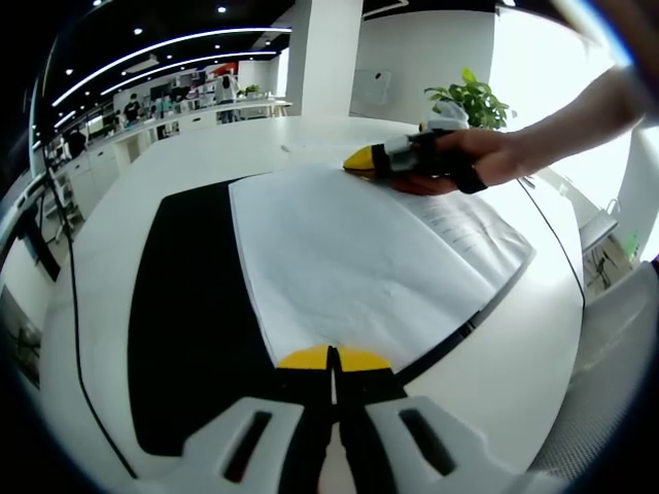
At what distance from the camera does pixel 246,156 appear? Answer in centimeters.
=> 38 centimeters
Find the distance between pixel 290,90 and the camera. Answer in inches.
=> 93 inches
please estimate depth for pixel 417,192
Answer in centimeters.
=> 27 centimeters
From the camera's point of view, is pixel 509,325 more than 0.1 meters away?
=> yes
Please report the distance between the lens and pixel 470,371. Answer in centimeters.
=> 11 centimeters
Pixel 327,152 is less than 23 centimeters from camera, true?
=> no
